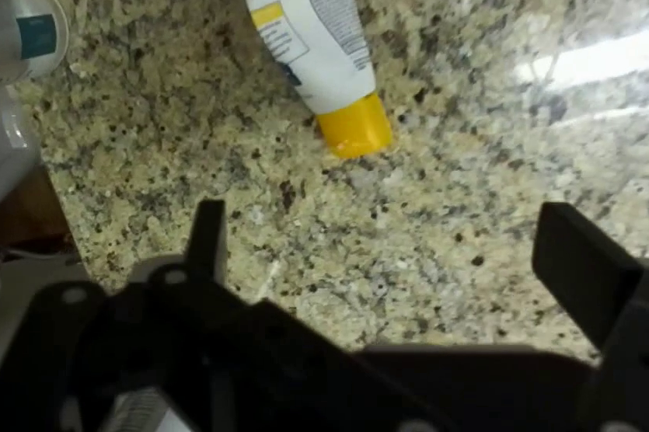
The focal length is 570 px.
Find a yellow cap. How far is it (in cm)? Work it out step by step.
Location: (355, 126)
Opposite edges: (326, 141), (386, 117)
Apparent size = √((386 − 326)² + (141 − 117)²) = 65 px
Physical size ≈ 3.3 cm
Distance = focal length × physical size / apparent size = 570 × 3.3 / 65 = 28.9 cm
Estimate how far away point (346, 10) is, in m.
0.28
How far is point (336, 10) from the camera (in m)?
0.28
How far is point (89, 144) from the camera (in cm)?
36.6
